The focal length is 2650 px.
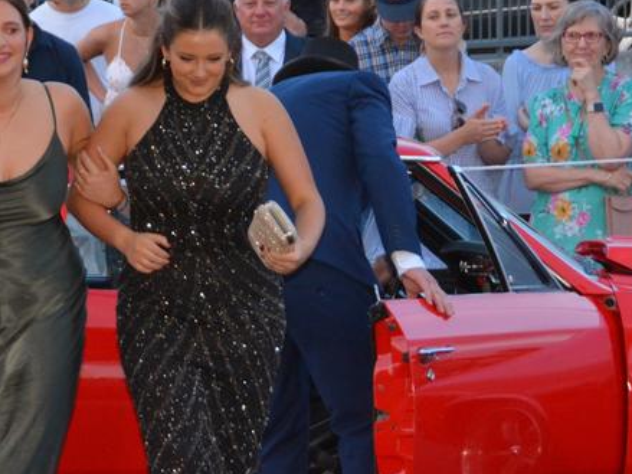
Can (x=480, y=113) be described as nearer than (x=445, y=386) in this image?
No

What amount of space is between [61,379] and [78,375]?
107mm

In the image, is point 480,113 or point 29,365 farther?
point 480,113

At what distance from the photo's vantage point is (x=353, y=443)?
7.13m

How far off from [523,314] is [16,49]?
5.25 ft

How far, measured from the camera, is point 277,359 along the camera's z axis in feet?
22.1

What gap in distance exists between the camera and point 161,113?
265 inches

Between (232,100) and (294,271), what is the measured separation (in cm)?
47

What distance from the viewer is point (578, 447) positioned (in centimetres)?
730

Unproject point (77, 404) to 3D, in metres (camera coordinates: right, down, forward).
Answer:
(-0.64, 0.45, 7.15)

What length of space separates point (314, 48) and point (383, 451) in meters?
1.18

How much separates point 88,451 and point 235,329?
73 cm

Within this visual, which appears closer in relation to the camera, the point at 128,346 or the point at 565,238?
the point at 128,346

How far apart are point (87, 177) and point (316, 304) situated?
2.35 ft

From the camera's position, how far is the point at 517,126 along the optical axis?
1076cm

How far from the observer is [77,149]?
6.81 meters

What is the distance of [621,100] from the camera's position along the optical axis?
10165 millimetres

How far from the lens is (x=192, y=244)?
6.65 metres

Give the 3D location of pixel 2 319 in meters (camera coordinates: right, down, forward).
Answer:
(-0.78, 0.20, 6.58)

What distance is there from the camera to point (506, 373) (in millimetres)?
7170

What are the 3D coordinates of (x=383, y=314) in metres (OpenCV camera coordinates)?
(0.18, 0.21, 7.04)
